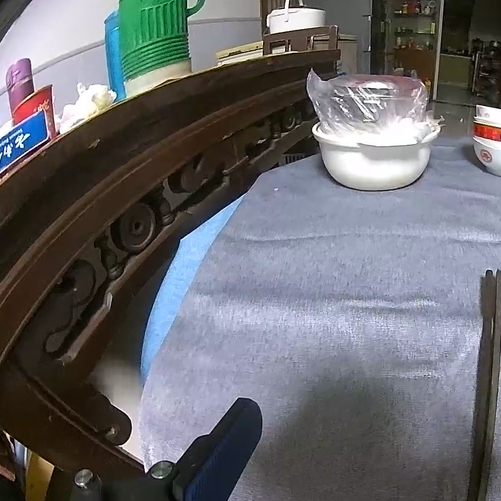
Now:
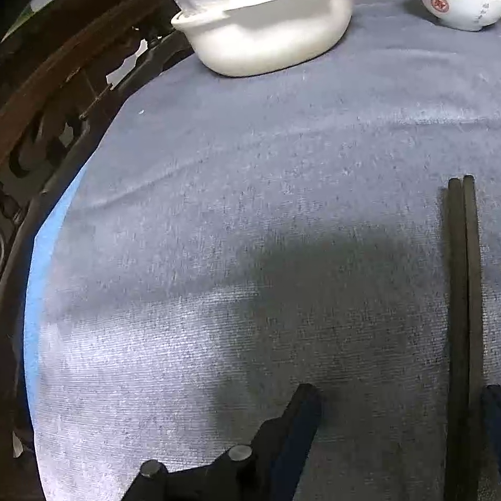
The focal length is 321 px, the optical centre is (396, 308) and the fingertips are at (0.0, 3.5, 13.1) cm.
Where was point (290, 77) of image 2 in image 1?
[389, 198]
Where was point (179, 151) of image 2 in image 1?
[316, 225]
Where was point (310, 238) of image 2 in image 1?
[404, 290]
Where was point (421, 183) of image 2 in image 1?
[465, 272]
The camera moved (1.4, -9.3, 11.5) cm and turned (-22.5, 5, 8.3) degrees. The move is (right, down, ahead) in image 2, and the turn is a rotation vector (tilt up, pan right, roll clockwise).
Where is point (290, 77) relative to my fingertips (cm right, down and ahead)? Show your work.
Same point in image 1: (389, 198)
Lens distortion: too large to triangulate
Estimated depth ≈ 20.7 cm
Right of the camera ≈ -8.9 cm
Down from the camera ≈ -19.3 cm
From the fingertips = (right, down, depth) - fingertips = (-8.9, -19.3, 20.7) - (0.0, 3.5, 13.1) = (-8.9, -22.8, 7.6) cm
Between the fingers? no
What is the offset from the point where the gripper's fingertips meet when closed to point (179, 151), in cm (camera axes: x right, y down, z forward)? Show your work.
Same point in image 1: (316, 225)
Lens distortion: too large to triangulate
Estimated depth ≈ 17.4 cm
Right of the camera ≈ -15.9 cm
Down from the camera ≈ -11.5 cm
From the fingertips = (right, down, depth) - fingertips = (-15.9, -11.5, 17.4) - (0.0, 3.5, 13.1) = (-15.9, -15.0, 4.3) cm
Between the fingers? no
